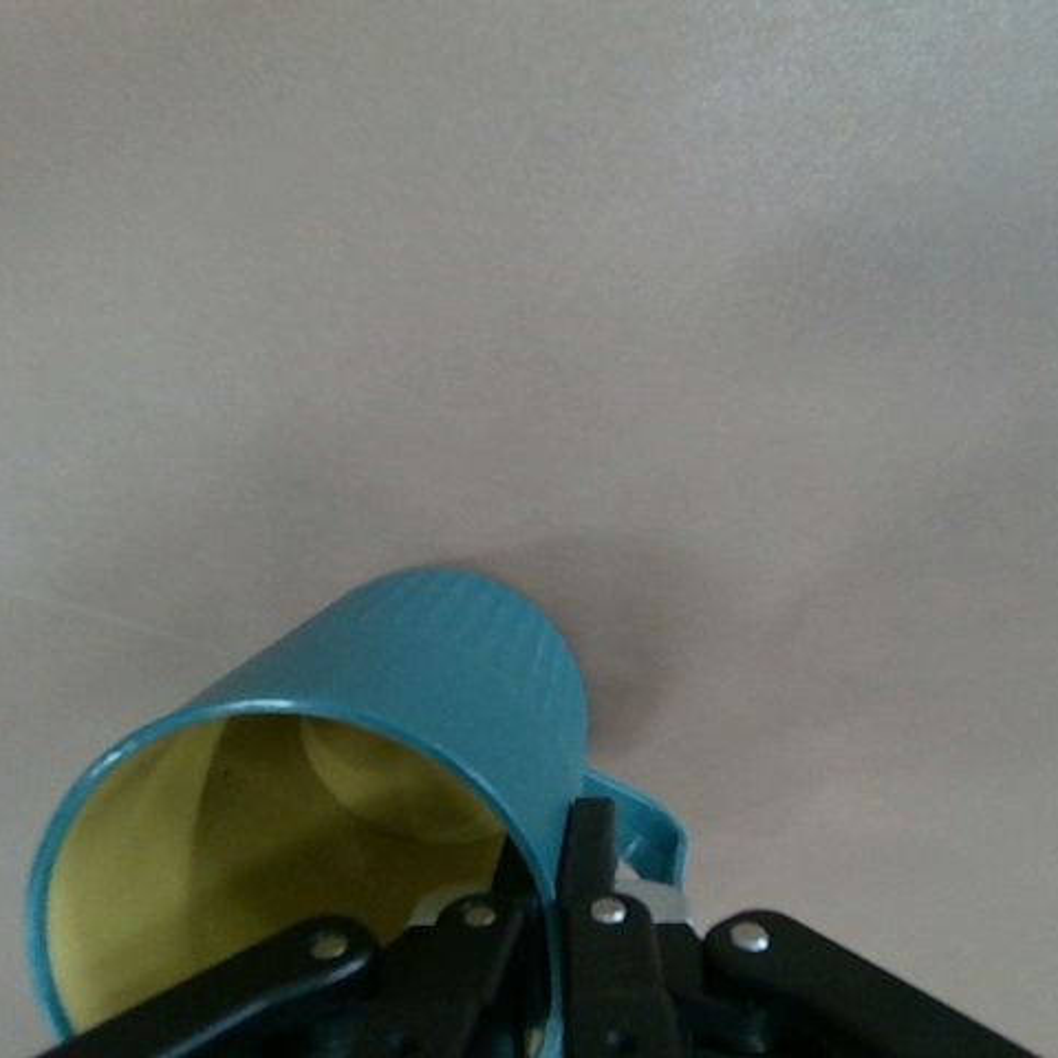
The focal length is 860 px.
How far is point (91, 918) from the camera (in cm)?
14.6
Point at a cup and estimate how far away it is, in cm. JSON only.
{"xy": [353, 776], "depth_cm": 21.8}
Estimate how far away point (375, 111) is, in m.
0.190
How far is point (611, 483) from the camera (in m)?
0.206
